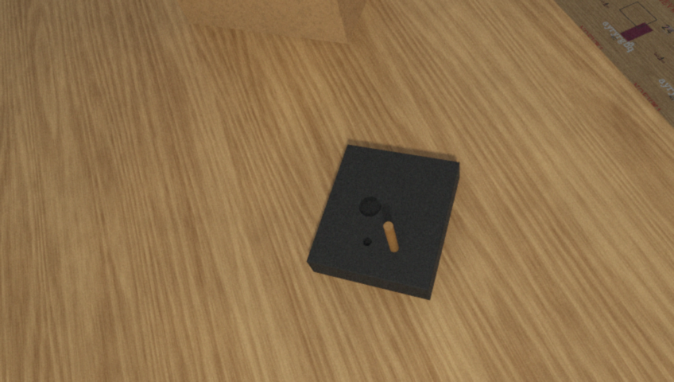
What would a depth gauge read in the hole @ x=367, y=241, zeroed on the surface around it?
Around 4 mm.
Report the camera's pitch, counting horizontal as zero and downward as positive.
Around 59°.
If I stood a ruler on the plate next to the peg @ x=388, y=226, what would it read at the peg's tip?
Around 26 mm.
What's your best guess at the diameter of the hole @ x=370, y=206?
Around 12 mm.
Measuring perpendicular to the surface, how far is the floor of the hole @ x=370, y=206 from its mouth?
Around 5 mm.
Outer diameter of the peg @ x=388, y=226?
Around 4 mm.
